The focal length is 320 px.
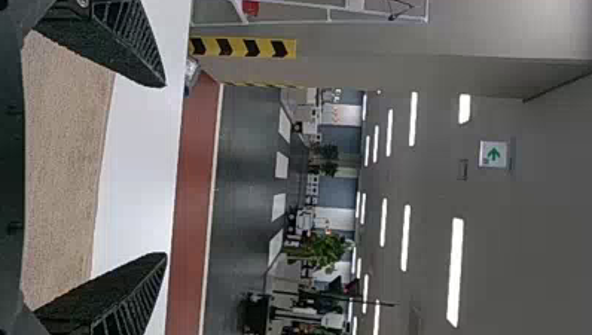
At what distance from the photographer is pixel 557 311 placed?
2.213 m

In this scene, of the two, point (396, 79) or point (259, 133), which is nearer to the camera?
point (396, 79)

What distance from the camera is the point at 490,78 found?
7.638ft

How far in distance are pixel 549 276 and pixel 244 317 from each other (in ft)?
13.052

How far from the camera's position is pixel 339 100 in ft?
38.214

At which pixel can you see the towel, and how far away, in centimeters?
[67,163], 31.9 centimeters

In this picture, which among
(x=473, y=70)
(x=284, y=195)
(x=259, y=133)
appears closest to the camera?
(x=473, y=70)

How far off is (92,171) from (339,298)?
6.627m

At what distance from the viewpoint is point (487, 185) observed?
10.839ft

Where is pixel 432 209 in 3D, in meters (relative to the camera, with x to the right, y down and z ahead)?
(2.108, 0.646, 4.999)

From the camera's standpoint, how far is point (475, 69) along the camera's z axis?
7.254 feet

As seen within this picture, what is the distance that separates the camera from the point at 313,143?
11.593m

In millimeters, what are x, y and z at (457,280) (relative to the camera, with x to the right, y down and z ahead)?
(1916, 1344, 3815)

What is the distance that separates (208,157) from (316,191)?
8.710 m

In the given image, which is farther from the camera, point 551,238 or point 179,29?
point 551,238

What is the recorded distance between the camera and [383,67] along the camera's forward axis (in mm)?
2312

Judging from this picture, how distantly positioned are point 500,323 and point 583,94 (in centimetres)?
203.3

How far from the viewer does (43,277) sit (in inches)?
11.77
